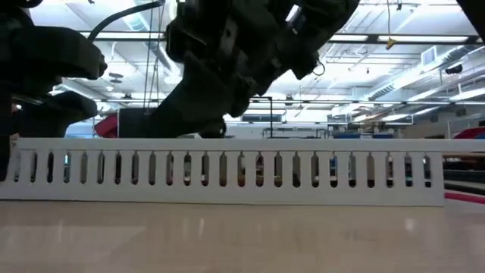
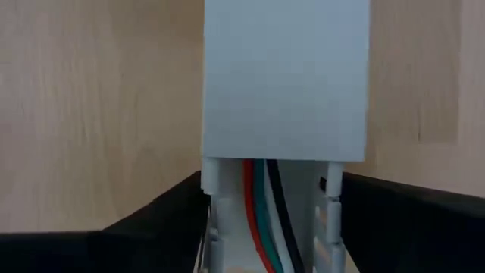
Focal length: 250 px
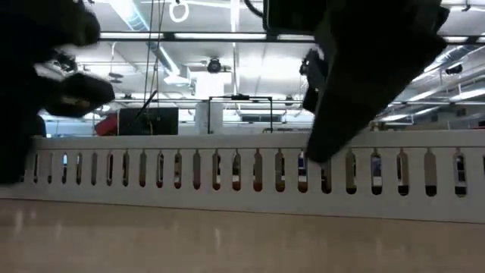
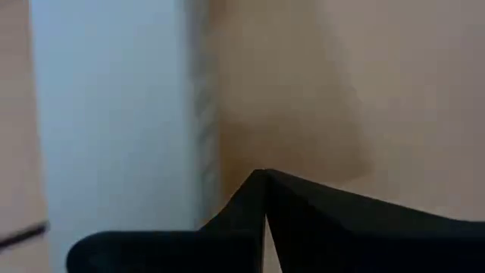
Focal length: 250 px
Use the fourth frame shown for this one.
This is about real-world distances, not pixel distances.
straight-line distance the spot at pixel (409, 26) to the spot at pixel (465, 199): 90 mm
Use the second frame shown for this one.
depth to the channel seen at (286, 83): 66 mm
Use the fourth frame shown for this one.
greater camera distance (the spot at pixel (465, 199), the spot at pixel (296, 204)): the spot at pixel (465, 199)
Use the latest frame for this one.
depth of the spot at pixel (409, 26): 122 mm
